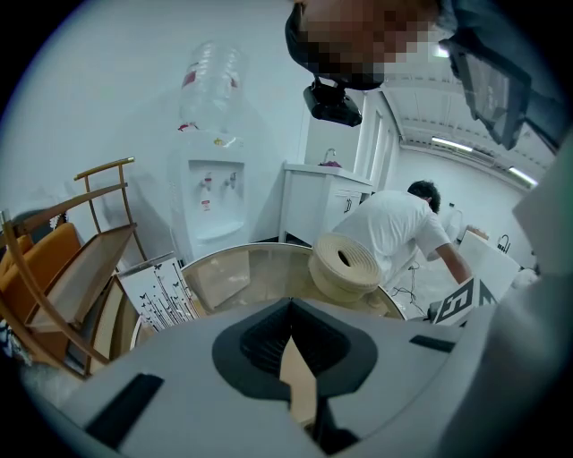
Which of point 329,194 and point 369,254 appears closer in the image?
point 369,254

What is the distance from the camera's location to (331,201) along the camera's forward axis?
913mm

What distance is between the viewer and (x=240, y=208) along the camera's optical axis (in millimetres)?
626

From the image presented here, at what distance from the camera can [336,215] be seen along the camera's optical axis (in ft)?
3.376

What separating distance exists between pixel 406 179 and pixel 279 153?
15.940ft

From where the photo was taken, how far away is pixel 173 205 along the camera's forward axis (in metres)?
0.512

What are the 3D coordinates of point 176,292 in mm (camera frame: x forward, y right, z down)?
(167, -173, 101)

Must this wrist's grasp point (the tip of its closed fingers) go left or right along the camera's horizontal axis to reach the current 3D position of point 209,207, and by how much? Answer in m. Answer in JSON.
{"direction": "left", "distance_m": 0.331}

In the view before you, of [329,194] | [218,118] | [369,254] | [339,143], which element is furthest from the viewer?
[339,143]

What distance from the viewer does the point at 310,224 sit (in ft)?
3.446

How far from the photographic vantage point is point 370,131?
1837mm

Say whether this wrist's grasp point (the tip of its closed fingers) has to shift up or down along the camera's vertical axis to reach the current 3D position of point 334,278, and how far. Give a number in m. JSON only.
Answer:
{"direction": "down", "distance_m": 0.049}

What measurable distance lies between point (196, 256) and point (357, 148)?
2.687 meters

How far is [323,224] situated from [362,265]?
682mm

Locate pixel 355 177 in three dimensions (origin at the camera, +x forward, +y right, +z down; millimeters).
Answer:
(974, 554, -416)

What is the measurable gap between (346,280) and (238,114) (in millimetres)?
1084

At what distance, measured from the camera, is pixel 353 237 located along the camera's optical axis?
0.600 meters

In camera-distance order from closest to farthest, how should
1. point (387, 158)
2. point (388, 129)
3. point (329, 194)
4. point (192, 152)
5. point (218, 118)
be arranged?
point (192, 152) → point (218, 118) → point (329, 194) → point (388, 129) → point (387, 158)

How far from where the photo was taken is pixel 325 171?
0.832 meters

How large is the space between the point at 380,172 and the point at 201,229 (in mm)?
3917

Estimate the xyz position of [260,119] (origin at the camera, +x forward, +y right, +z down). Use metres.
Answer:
(0.820, -0.188, -0.809)

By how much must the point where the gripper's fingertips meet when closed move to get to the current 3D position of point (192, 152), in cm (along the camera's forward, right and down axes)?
(25.8, -32.7, -31.6)

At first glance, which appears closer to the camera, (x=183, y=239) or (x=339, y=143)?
(x=183, y=239)

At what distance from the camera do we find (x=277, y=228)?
1340mm

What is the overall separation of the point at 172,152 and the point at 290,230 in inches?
40.91

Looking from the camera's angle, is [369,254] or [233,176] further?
[233,176]

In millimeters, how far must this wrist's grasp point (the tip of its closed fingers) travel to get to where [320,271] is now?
200
